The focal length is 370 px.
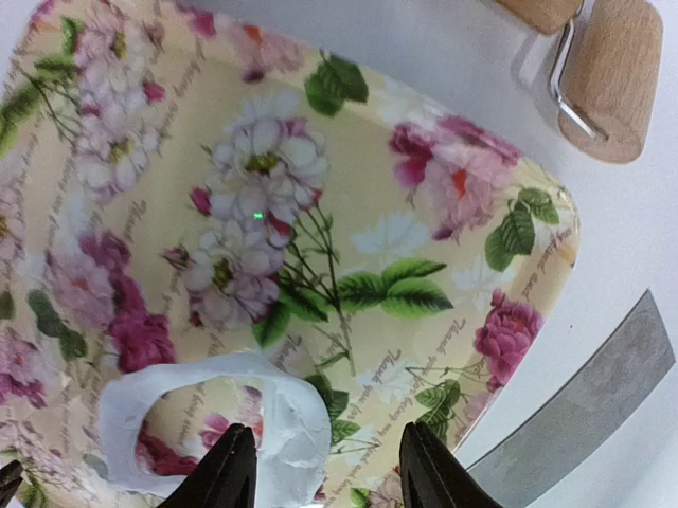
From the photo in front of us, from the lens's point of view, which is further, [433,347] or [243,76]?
[433,347]

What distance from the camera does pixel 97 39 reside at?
0.096 meters

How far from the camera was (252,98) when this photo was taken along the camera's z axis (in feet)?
0.345

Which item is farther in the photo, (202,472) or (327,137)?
(327,137)

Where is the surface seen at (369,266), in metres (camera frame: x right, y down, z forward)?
(0.012, 0.004, 0.119)

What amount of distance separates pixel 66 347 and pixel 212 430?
7.2 cm

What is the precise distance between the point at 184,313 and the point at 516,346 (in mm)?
119

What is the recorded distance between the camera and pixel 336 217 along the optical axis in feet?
0.377

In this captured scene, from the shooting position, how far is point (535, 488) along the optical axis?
158 millimetres

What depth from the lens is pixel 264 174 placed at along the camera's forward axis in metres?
0.111

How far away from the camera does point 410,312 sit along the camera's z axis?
0.406ft

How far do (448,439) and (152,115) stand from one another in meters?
0.161

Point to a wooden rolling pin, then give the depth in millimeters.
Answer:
(608, 57), 79 millimeters

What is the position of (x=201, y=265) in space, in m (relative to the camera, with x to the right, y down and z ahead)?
(-0.043, 0.004, 0.116)

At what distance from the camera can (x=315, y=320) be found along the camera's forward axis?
0.123 meters

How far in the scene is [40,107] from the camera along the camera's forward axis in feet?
0.328

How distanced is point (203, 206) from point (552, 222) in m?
0.118
